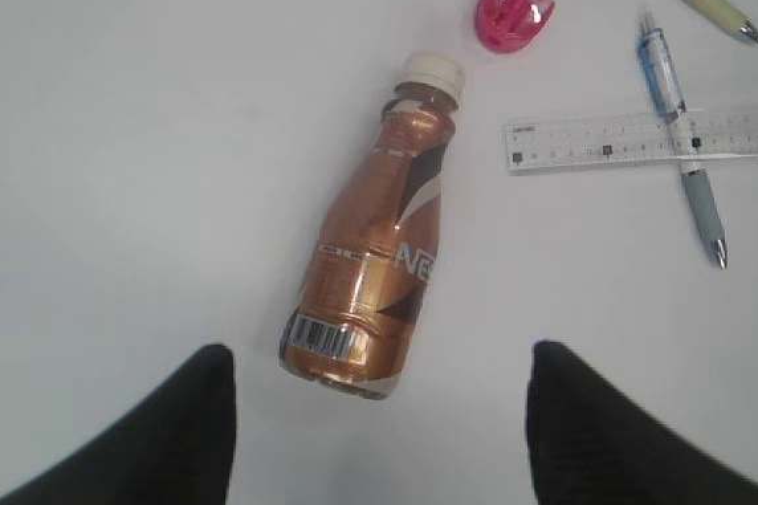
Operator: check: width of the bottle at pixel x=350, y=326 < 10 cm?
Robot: yes
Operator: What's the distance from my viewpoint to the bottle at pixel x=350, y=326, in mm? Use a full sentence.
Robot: The depth of the bottle at pixel x=350, y=326 is 278 mm.
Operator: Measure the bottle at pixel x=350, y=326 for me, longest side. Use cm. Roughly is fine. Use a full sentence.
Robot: The longest side of the bottle at pixel x=350, y=326 is approximately 16 cm.
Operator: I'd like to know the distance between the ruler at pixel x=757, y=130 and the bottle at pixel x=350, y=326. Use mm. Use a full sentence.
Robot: The vector from the ruler at pixel x=757, y=130 to the bottle at pixel x=350, y=326 has a length of 256 mm.
